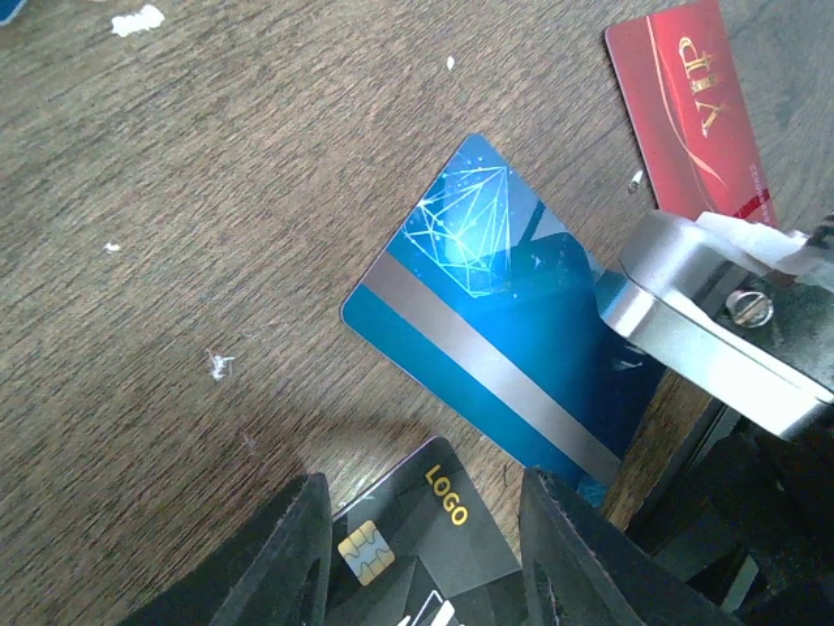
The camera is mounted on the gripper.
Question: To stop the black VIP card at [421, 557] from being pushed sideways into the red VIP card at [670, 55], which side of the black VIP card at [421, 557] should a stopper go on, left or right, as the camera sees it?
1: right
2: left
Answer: 1

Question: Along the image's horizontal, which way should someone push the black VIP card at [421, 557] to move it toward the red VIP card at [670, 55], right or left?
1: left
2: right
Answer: 2

